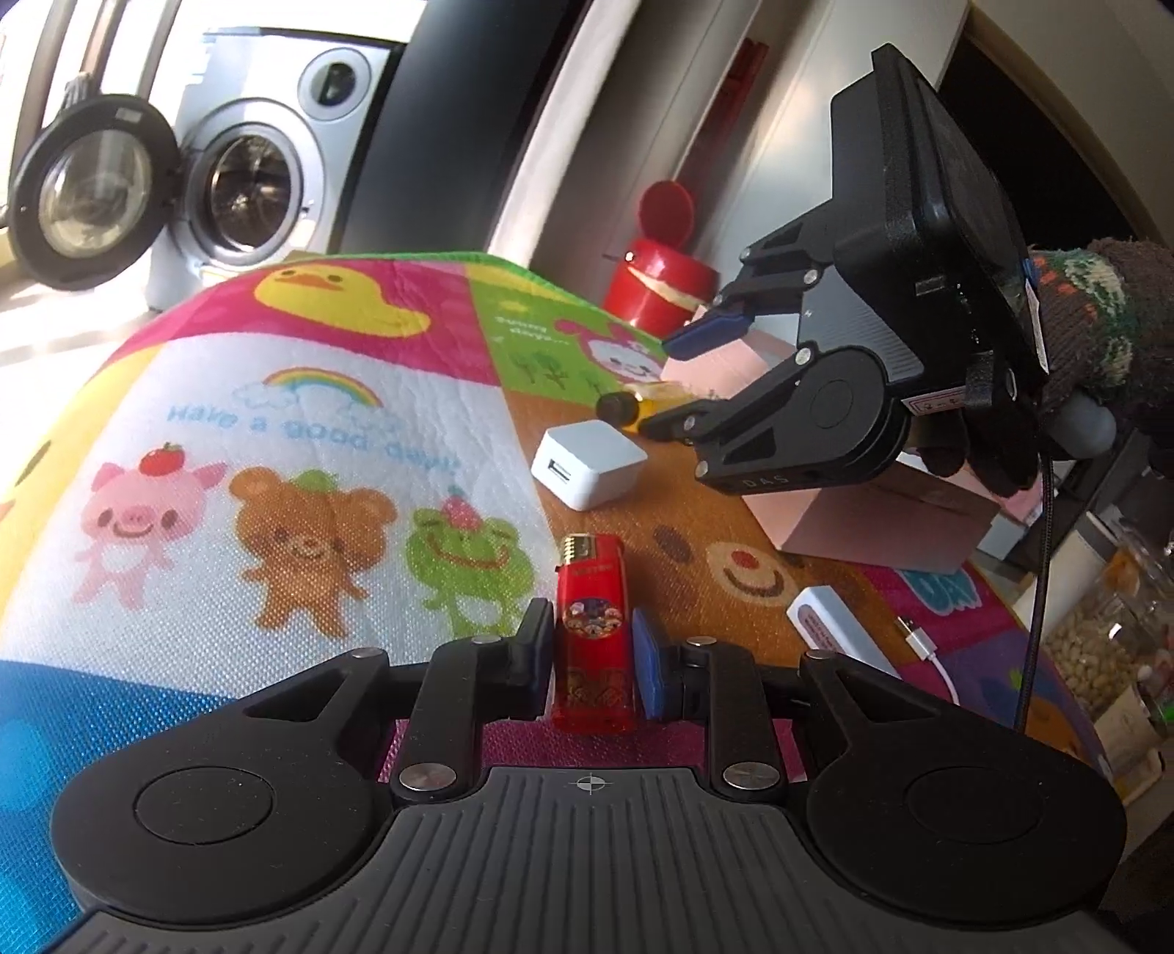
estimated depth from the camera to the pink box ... 28.6 cm
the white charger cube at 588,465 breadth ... 4.6 cm
